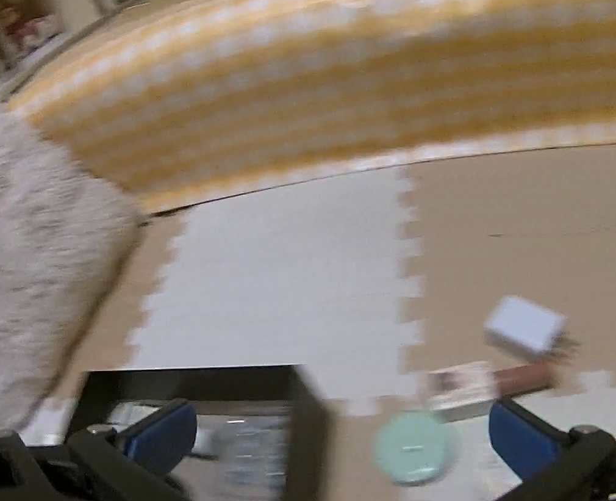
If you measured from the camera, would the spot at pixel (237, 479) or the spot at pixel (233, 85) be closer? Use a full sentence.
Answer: In this photo, of the spot at pixel (237, 479) and the spot at pixel (233, 85), the one closer to the camera is the spot at pixel (237, 479).
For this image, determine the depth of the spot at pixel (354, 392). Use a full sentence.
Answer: The range from the camera to the spot at pixel (354, 392) is 320 mm.
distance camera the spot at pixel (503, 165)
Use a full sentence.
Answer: The distance from the camera to the spot at pixel (503, 165) is 447 mm.
